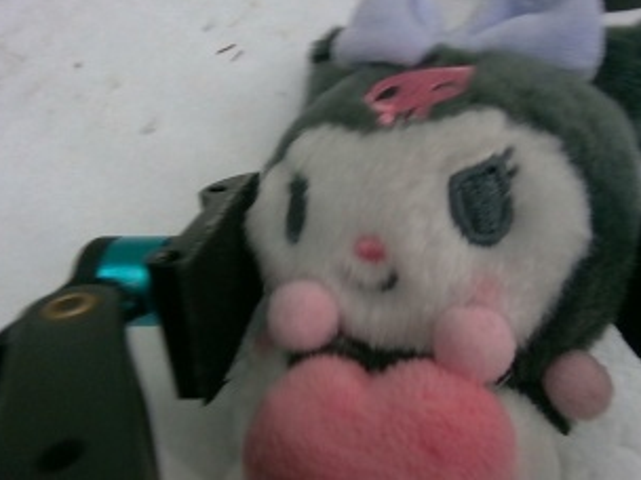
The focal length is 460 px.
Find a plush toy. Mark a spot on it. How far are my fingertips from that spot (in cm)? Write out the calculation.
Where the fingertips would meet: pixel (419, 253), depth ≈ 11.2 cm
Plush toy: pixel (448, 211), depth ≈ 5.2 cm
Ahead = object depth − fingertip depth = 5.2 − 11.2 = -6.0 cm
Right of the fingertips ≈ -0.1 cm
Down from the fingertips ≈ -0.8 cm
Total distance = √(ahead² + right² + down²) = √((-6.0)² + (-0.1)² + (-0.8)²) = 6.1 cm
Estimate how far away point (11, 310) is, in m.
0.102
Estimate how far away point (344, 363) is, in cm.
5.3
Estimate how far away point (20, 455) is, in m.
0.037
